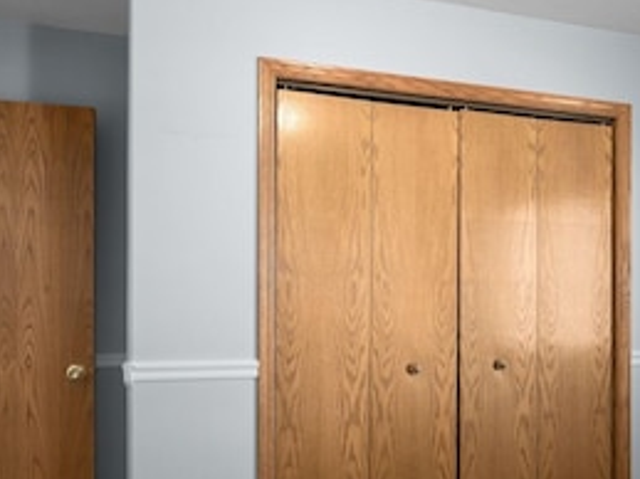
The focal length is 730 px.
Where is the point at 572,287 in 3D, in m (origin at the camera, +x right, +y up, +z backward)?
(1.16, -0.22, -3.25)

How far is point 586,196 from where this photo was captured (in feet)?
10.9

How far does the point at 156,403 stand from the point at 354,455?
801 mm

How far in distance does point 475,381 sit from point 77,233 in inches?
73.8

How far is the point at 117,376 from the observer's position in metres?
3.60

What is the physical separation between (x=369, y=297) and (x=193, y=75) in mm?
1075

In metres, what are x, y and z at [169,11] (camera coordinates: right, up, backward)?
(-0.53, 0.82, -2.96)

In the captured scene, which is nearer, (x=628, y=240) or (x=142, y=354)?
(x=142, y=354)

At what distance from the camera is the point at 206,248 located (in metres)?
2.87

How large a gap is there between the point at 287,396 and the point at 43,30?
83.0 inches

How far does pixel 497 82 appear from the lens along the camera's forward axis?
325 centimetres

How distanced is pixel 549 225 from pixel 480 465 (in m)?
1.12

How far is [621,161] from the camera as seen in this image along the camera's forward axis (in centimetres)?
336

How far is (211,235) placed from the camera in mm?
2883

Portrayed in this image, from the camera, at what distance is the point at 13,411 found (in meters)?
3.28

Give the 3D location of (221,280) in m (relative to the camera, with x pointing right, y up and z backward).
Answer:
(-0.36, -0.17, -2.87)

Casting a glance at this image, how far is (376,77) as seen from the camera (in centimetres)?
311

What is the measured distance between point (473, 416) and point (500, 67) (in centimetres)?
153

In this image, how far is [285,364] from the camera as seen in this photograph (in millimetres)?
2903

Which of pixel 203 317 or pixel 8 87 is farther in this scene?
pixel 8 87
